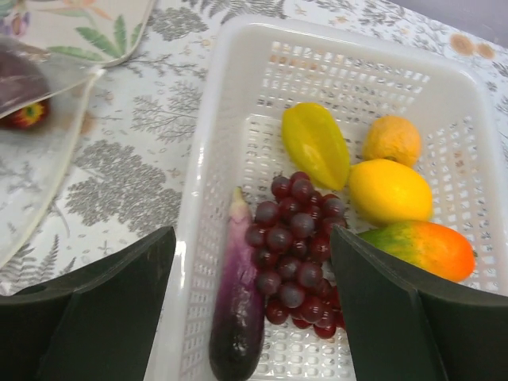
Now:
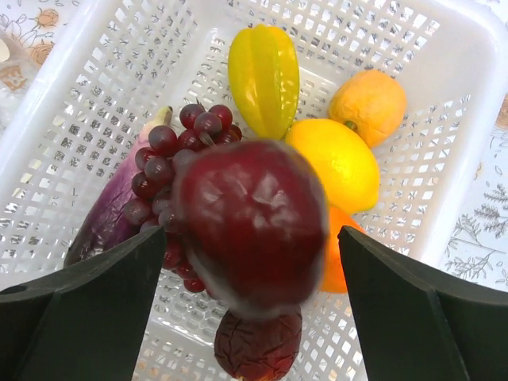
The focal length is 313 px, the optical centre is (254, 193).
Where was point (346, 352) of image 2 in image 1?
hidden
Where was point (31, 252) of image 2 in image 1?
hidden
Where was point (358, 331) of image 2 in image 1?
on the gripper
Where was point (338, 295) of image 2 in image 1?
hidden
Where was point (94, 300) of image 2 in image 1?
on the gripper
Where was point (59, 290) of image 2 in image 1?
on the gripper
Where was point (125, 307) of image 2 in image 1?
on the gripper
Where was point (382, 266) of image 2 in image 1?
on the gripper
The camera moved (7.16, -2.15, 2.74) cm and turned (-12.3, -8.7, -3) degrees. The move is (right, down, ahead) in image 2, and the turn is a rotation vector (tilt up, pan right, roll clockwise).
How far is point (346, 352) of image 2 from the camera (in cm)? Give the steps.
In image 1: hidden, so can't triangulate
Depth ≈ 21.9 cm
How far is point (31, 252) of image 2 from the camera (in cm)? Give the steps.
In image 1: hidden, so can't triangulate
Depth ≈ 22.4 cm
